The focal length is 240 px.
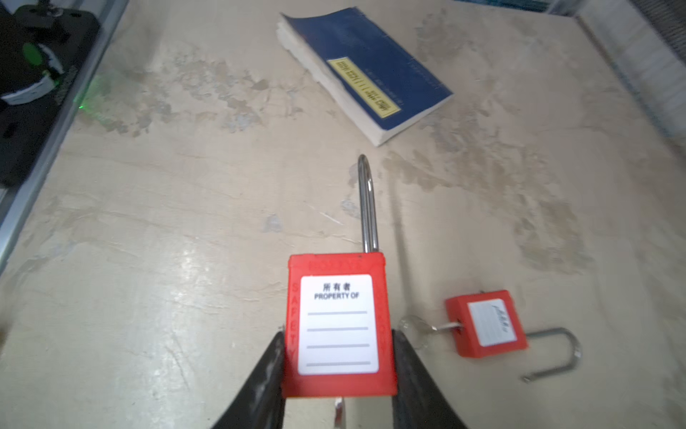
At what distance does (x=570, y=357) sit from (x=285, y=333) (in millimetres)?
242

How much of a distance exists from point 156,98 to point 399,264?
0.902 ft

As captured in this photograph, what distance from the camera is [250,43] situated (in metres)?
0.288

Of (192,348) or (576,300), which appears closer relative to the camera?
(192,348)

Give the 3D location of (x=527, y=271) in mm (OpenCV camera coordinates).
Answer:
(171, 51, 219)

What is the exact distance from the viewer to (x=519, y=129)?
296 mm

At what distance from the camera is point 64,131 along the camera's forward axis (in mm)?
209

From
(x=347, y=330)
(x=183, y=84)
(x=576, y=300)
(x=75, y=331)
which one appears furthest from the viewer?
(x=183, y=84)

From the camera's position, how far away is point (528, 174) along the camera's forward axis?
0.267 m

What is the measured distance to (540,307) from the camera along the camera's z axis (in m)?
0.207

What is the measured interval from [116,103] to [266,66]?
0.149 metres

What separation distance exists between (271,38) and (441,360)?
1.190ft

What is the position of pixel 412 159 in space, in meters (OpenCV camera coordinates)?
(0.077, -0.051, 0.252)

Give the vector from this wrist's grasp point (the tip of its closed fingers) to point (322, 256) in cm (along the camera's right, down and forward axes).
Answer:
(-0.6, -3.4, 0.0)

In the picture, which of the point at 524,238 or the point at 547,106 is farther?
the point at 547,106

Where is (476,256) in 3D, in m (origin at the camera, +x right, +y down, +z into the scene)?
(0.123, 0.038, 0.218)

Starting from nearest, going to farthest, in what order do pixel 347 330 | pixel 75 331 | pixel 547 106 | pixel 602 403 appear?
pixel 347 330 < pixel 75 331 < pixel 602 403 < pixel 547 106

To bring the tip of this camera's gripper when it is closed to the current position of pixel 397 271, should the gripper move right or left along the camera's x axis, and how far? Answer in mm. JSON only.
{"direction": "right", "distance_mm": 49}

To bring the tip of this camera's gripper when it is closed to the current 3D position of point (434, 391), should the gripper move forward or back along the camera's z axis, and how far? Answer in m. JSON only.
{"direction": "back", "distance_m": 0.029}

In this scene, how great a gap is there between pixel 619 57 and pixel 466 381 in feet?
1.857

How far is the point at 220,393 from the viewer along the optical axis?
0.152m

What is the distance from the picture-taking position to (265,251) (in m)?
0.192

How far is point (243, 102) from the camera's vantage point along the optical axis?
0.250 meters

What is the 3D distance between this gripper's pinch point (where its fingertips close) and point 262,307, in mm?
98

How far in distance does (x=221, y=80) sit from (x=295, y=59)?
0.088 meters

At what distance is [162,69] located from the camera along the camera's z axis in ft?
0.828

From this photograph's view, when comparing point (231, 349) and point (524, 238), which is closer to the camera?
point (231, 349)
